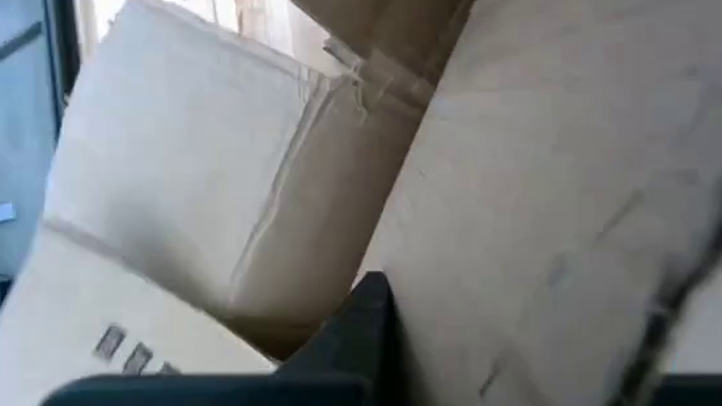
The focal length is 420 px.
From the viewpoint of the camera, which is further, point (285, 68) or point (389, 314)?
point (285, 68)

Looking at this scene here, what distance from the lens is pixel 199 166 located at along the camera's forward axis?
0.156m

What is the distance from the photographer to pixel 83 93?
0.165 m

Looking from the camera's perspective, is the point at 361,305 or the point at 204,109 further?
the point at 204,109

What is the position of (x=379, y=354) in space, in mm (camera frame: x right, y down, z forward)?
(3, 23, 64)

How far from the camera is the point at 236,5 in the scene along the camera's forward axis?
1.016ft

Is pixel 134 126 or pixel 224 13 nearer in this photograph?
pixel 134 126

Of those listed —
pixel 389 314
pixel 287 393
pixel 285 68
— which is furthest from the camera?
pixel 285 68

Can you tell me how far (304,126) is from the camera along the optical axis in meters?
0.151

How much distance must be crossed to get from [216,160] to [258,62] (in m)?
0.038

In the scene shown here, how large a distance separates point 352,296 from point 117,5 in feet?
1.300

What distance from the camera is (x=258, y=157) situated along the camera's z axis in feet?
0.499

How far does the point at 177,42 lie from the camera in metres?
0.158

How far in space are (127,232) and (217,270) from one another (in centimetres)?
4.0

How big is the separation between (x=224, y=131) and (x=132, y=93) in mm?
40

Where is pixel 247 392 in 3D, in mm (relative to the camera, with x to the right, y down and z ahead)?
(-9, 15, 33)

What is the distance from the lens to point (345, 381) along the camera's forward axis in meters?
0.034

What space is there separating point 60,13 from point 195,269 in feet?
1.259

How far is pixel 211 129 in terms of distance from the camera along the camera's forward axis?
155mm

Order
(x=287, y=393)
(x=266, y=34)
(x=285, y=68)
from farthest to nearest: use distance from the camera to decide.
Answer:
(x=266, y=34)
(x=285, y=68)
(x=287, y=393)

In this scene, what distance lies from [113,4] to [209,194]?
0.314m

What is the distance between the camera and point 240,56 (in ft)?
0.506

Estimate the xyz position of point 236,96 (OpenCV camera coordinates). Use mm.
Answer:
(-45, -38, 154)
